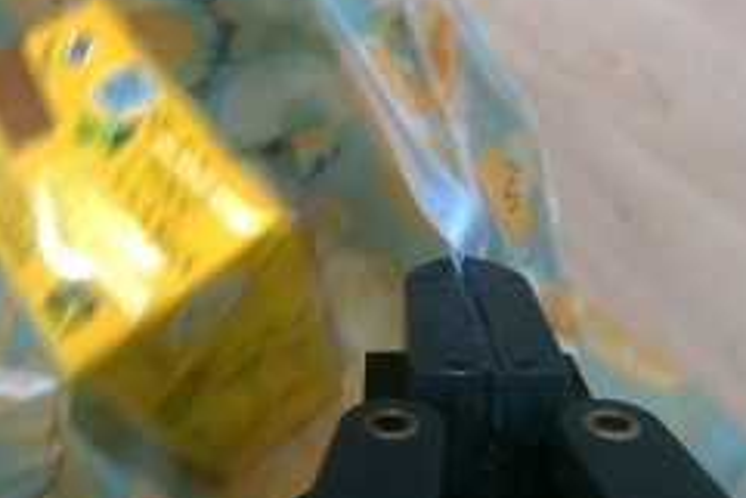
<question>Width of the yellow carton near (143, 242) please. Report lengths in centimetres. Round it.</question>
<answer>4 cm.</answer>
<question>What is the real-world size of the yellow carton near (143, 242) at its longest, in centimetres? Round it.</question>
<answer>11 cm.</answer>
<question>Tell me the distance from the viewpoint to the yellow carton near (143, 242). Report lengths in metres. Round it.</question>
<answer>0.10 m.</answer>
